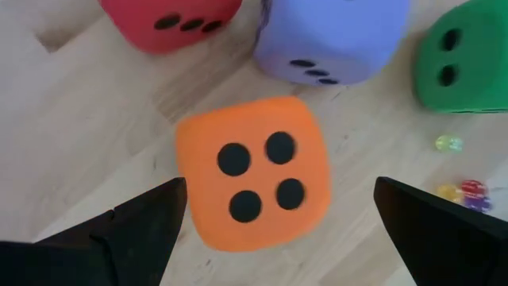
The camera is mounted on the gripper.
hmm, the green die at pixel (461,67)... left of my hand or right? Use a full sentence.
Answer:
With respect to the fingers, the green die at pixel (461,67) is located on the right.
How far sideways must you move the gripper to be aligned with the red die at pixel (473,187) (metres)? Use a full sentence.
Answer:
Lining my fingers up with the red die at pixel (473,187) takes a sideways move of 0.196 metres to the right.
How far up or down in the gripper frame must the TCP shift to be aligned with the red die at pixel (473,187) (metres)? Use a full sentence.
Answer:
The TCP, moving up or down in the tool frame to center on the red die at pixel (473,187), needs to go 0.068 metres down.
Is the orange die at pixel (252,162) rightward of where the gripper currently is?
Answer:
no
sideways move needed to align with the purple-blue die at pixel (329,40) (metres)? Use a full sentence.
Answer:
Measured left/right from the fingertips, the purple-blue die at pixel (329,40) sits 0.030 metres to the right.
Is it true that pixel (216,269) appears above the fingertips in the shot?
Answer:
No.
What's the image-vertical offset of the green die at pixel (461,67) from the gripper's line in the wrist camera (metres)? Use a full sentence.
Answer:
According to the wrist camera, the green die at pixel (461,67) sits relative to the claw's center line at 0.043 metres up.
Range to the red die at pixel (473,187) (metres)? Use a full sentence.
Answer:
The red die at pixel (473,187) sits 0.242 metres from the camera.
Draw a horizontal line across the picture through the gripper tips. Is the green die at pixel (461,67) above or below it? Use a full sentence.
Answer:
In the picture, the green die at pixel (461,67) is above the gripper tips.
